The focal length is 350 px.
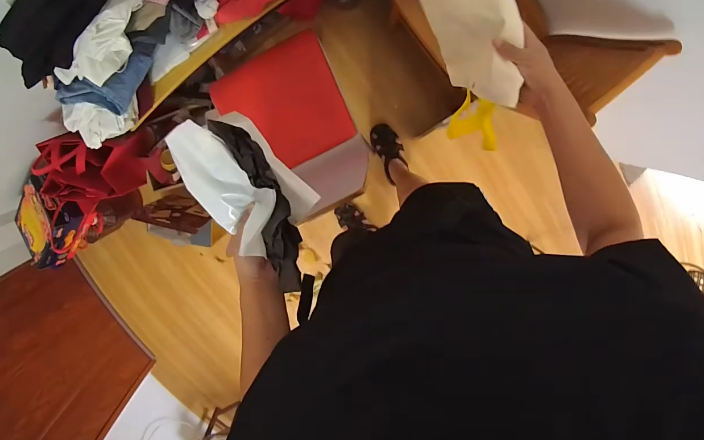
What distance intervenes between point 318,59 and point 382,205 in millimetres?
671

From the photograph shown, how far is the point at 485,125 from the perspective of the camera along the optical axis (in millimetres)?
546

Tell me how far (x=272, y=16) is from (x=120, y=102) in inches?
35.19

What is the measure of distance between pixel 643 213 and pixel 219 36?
2.164 m

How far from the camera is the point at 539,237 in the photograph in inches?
59.46

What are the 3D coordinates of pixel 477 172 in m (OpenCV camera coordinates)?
(0.544, -0.202, 1.452)

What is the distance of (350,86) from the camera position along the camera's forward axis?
1.417 meters

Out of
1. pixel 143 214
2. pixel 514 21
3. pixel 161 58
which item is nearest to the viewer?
pixel 514 21

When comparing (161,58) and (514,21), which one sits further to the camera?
(161,58)

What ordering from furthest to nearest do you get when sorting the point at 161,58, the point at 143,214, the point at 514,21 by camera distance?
the point at 143,214 → the point at 161,58 → the point at 514,21

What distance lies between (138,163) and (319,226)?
81.5 cm

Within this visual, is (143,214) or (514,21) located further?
(143,214)

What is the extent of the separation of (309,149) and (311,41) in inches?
13.66

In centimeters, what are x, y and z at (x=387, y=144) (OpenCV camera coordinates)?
(14.0, -30.3, 137.7)

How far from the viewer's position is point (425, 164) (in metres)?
1.425

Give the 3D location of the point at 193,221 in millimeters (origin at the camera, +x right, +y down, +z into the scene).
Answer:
(-611, 18, 1253)

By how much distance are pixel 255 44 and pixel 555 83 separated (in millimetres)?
1231

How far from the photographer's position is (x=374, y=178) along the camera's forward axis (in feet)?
4.668

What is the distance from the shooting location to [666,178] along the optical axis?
4.576 ft

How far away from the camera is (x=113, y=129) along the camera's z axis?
66.5 cm

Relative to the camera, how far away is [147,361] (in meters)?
1.746

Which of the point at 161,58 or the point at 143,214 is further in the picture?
the point at 143,214

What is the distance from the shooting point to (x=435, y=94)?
1.347 m
